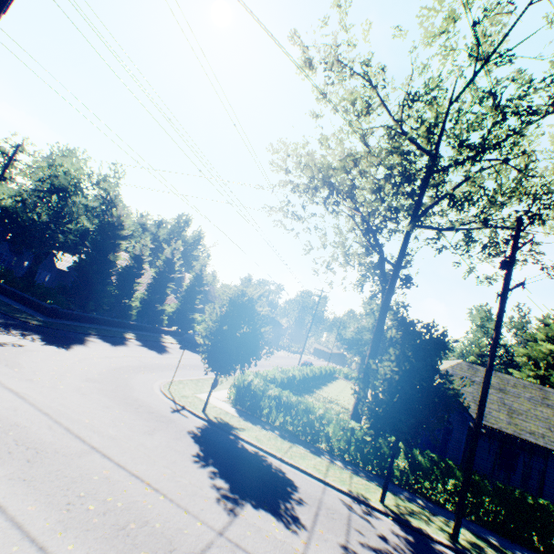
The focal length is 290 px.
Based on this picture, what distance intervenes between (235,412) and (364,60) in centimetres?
1885

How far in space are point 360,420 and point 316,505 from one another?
8.56 meters

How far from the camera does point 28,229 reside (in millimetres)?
23873

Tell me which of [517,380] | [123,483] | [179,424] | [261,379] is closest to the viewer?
[123,483]

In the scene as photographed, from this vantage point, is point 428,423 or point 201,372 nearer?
point 428,423

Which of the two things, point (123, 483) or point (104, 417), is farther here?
point (104, 417)

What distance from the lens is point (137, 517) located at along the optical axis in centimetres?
608

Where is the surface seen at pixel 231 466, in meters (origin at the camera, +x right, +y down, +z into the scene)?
(-1.52, 6.28, 9.61)

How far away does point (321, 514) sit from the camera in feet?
28.7

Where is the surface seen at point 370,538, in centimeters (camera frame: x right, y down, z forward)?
(267, 753, 845)

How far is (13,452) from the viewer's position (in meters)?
6.68

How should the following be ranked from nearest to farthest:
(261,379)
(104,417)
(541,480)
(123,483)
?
(123,483) → (104,417) → (261,379) → (541,480)

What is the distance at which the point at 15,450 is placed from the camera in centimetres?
676

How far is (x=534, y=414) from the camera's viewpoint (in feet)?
71.5

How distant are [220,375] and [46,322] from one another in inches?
549

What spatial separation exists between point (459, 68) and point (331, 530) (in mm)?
17538

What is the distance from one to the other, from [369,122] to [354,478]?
1886cm

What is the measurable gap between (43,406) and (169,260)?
25.5 meters

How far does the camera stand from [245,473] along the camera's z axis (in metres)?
9.51

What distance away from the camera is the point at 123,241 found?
86.6ft

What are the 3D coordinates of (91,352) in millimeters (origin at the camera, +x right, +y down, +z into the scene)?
(-10742, 4392, 16681)

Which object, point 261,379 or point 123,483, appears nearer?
point 123,483

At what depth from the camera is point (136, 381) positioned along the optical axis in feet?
47.9
